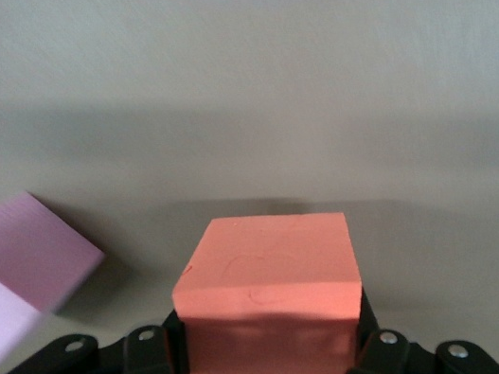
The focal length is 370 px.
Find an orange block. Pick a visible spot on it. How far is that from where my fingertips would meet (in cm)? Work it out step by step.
Where the fingertips would meet: at (278, 312), depth ≈ 16.4 cm
Orange block: at (267, 293), depth ≈ 11.5 cm
Ahead = object depth − fingertip depth = 11.5 − 16.4 = -4.9 cm
Right of the fingertips ≈ 0.0 cm
Down from the fingertips ≈ -2.5 cm
Distance = √(ahead² + right² + down²) = √((-4.9)² + 0.0² + (-2.5)²) = 5.5 cm
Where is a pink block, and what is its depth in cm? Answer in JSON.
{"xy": [44, 259], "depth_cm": 19.8}
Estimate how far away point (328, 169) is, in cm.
21.2
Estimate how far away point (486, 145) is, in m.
0.21
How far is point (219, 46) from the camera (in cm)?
19.6
